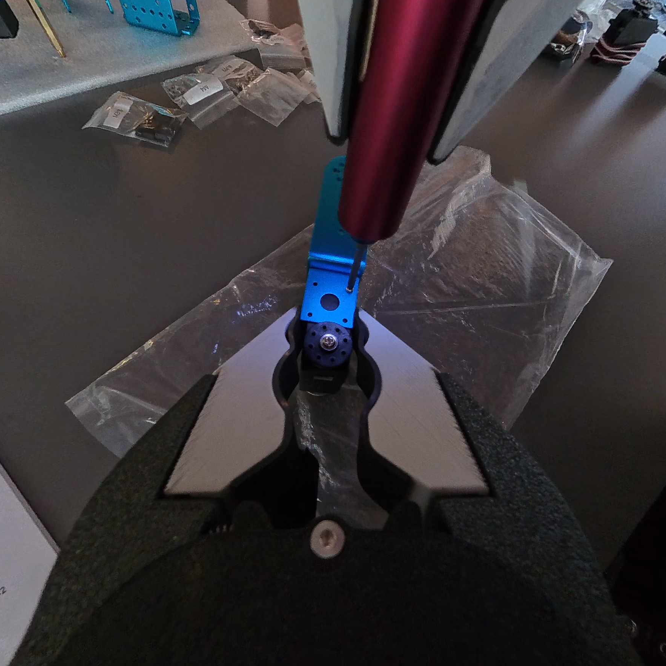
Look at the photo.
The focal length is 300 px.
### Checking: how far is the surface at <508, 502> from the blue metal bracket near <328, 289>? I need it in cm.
About 9.7 cm, straight-line.

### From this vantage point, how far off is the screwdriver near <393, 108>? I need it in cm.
Roughly 6.7 cm.

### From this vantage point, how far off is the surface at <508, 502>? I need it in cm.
That's 6.0 cm.

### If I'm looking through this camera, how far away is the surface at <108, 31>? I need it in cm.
It's 26.1 cm away.

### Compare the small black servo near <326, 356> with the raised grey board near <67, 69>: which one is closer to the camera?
The closer one is the small black servo.

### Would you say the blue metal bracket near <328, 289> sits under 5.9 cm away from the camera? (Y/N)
N

